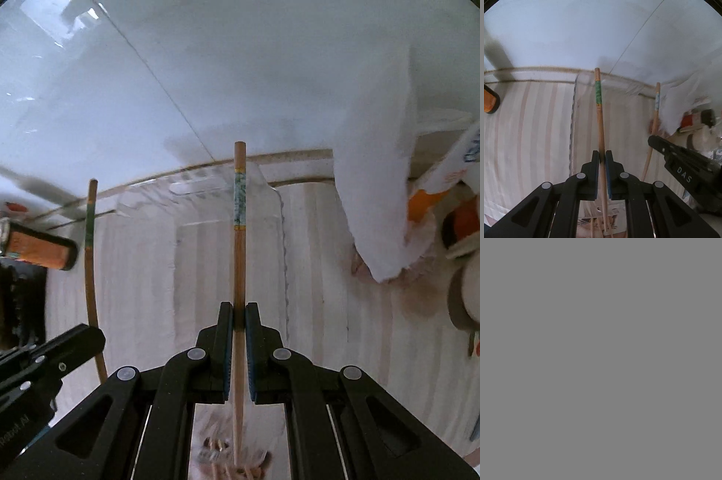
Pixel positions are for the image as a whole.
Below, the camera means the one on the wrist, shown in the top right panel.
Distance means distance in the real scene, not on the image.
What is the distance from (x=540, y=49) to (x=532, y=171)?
0.279 m

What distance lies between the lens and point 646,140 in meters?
0.322

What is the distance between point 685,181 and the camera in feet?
0.228

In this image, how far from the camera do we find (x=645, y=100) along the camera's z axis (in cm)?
34.4

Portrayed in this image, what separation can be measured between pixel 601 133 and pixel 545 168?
7.73 inches

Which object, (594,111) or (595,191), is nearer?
(595,191)

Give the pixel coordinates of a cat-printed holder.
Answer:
(598, 220)

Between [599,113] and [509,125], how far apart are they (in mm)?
253

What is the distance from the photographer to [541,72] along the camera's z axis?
0.773 ft

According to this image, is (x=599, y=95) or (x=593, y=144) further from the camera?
(x=593, y=144)

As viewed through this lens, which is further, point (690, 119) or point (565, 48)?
point (690, 119)

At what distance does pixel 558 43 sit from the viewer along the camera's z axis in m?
0.164

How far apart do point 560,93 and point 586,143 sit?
5.69 inches

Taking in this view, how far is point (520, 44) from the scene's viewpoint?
14.0cm

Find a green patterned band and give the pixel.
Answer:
(598, 93)

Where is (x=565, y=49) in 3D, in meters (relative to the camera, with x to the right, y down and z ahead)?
(-0.074, -0.139, 0.183)

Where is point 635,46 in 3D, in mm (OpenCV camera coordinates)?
(61, -134, 171)

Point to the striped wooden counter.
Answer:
[526, 137]

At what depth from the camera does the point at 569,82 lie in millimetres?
282

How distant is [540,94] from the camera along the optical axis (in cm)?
25.7
